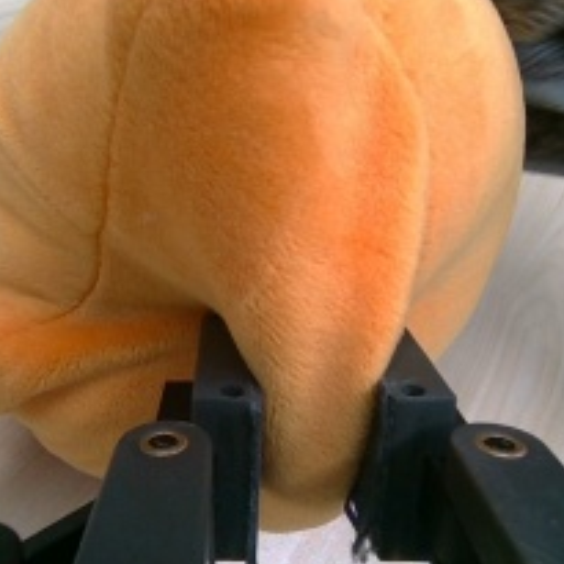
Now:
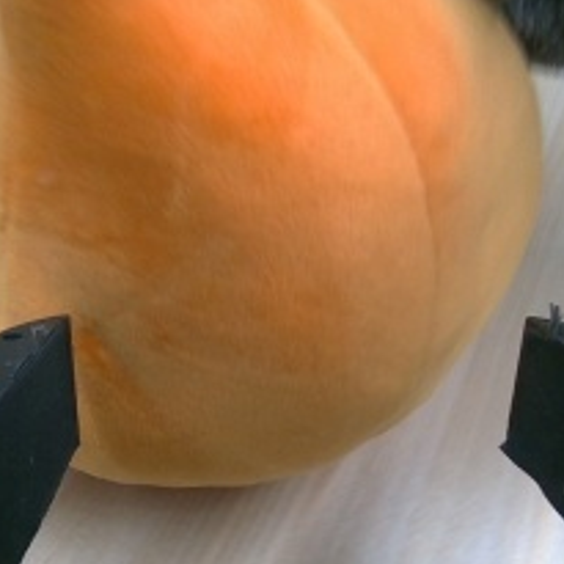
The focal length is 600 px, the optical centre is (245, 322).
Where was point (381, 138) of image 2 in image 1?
[402, 228]
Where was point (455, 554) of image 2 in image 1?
out of view
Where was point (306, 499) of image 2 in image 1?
hidden
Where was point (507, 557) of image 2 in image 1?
out of view
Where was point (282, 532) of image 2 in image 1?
hidden
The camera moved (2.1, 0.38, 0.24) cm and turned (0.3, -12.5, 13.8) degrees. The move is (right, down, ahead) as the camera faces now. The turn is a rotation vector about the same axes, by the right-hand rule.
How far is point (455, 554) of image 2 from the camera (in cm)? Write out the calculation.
Match in image 1: out of view, so can't triangulate
Depth by eye ≈ 14.7 cm
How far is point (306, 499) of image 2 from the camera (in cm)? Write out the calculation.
Match in image 1: hidden, so can't triangulate
Depth by eye ≈ 15.3 cm
